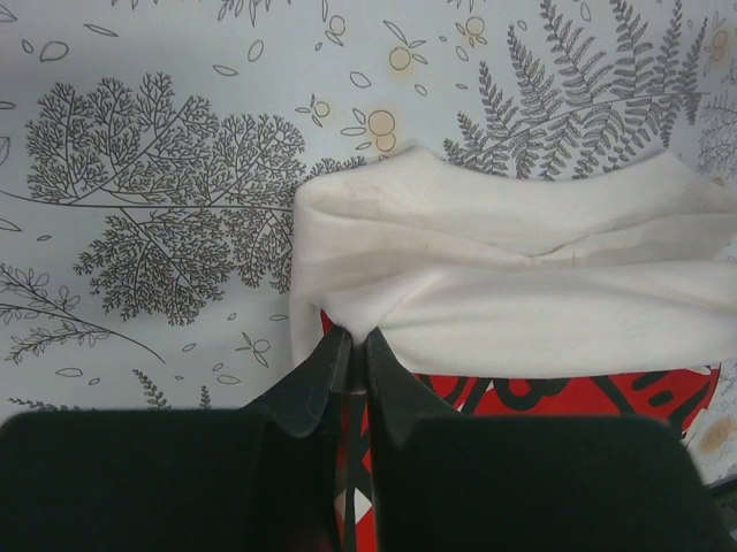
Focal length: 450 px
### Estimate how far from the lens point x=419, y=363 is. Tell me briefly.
Point x=419, y=363 appears at a camera distance of 0.152 metres.

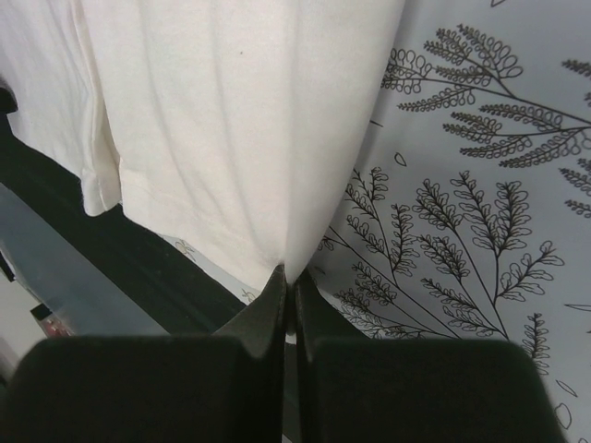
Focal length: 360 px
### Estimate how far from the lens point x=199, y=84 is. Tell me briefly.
Point x=199, y=84 appears at a camera distance of 0.127 metres.

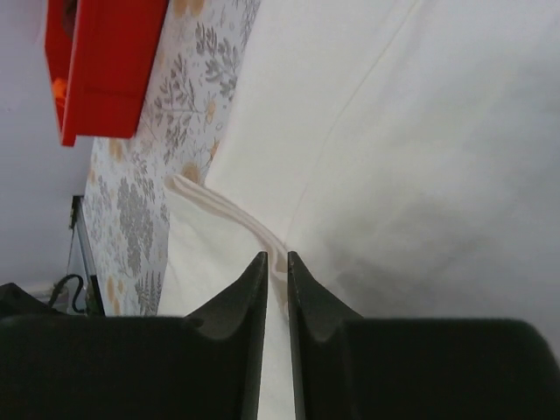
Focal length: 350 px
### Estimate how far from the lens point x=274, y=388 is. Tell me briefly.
Point x=274, y=388 appears at a camera distance of 0.184 metres.

